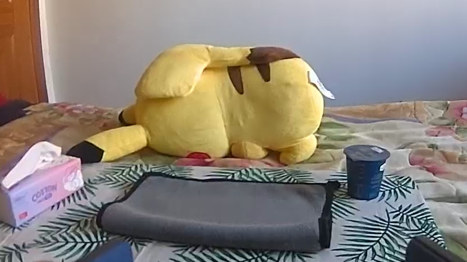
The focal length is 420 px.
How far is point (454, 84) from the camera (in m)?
1.72
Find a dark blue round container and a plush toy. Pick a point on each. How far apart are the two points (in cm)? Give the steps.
Dark blue round container: at (367, 160), depth ≈ 57.7 cm
Plush toy: at (211, 100), depth ≈ 79.9 cm
Offset across the image ≈ 27.3 cm
Depth offset = 79.9 - 57.7 = 22.2 cm
Straight-line distance = √(offset across the image² + depth offset²) = √(27.3² + 22.2²) = 35.2 cm
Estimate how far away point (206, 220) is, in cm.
50.7
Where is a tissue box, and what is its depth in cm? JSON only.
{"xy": [40, 191], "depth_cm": 53.7}
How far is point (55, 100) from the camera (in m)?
2.01
